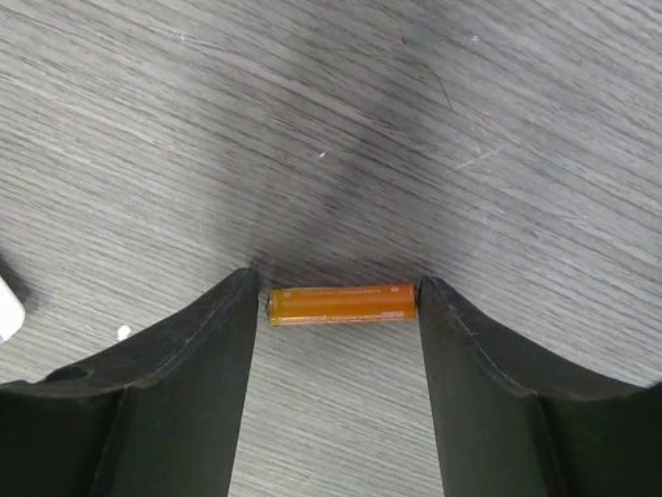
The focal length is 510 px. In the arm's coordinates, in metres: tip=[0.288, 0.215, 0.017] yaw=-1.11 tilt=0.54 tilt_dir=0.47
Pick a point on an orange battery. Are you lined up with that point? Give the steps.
Orange battery: at (349, 305)
Where the gripper would land: (336, 282)
Error right in the image ≈ 0.004 m
Error up in the image ≈ -0.005 m
Image right, in the arm's axes = (cos(yaw), sin(yaw)) = (cos(-1.11), sin(-1.11)) = (0.445, -0.896)
Image up, in the arm's axes = (-sin(yaw), cos(yaw)) = (0.896, 0.445)
Move = error right × image right + error up × image up = 0.004 × (0.445, -0.896) + (-0.005) × (0.896, 0.445) = (-0.003, -0.006) m
New position = tip + move = (0.288, 0.215) + (-0.003, -0.006) = (0.285, 0.209) m
Length of the move = √((-0.003)² + (-0.006)²) = 0.007 m
Lined up (within 0.02 m)? 0.007 < 0.02, so yes
